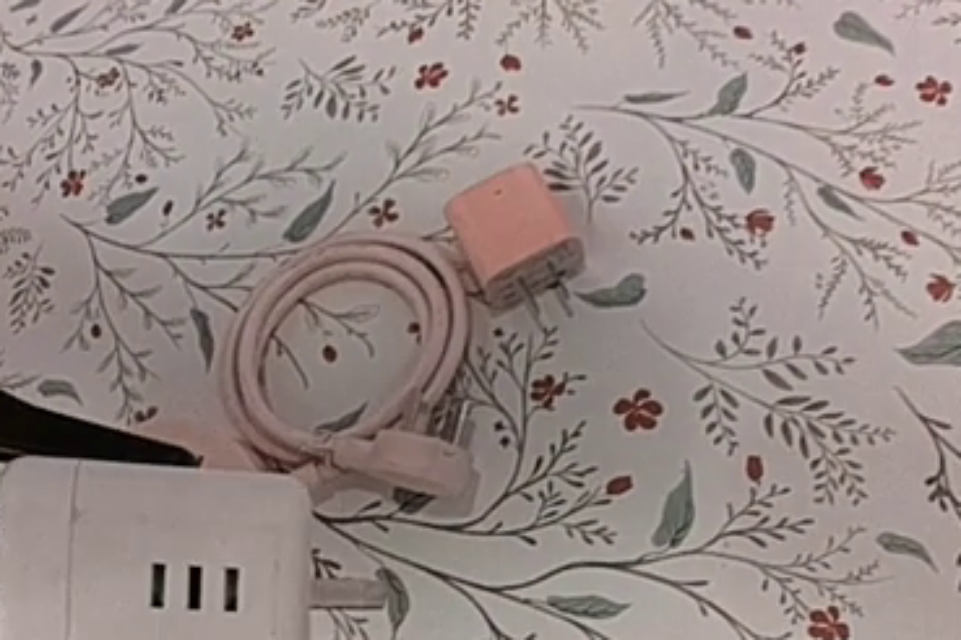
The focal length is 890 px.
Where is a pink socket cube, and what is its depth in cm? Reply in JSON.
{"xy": [519, 240], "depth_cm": 33.4}
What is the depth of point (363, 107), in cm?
41.7
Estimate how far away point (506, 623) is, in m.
0.306
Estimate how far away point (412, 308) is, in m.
0.365
